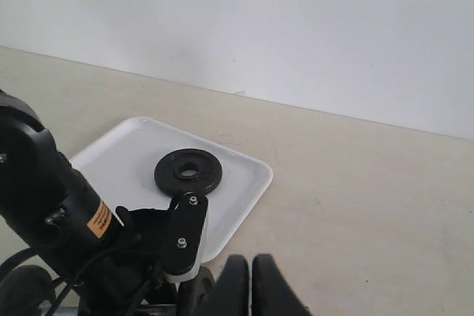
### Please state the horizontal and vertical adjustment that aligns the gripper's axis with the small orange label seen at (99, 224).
left 10.6 centimetres / down 5.7 centimetres

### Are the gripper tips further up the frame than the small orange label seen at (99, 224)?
nope

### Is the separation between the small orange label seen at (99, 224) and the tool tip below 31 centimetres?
yep

